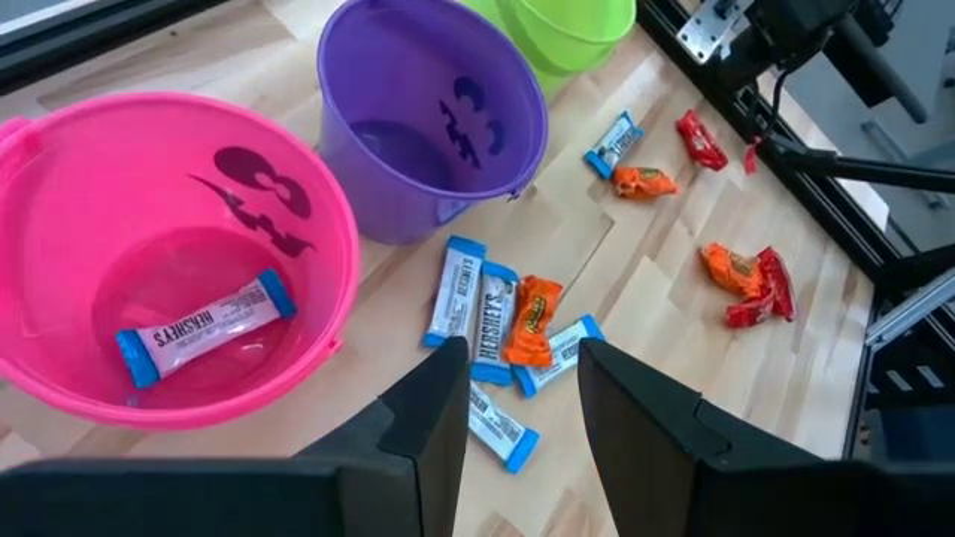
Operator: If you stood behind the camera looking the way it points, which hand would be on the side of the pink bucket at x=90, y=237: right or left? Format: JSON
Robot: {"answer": "left"}
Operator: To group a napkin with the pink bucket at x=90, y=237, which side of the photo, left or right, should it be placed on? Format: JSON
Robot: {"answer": "left"}
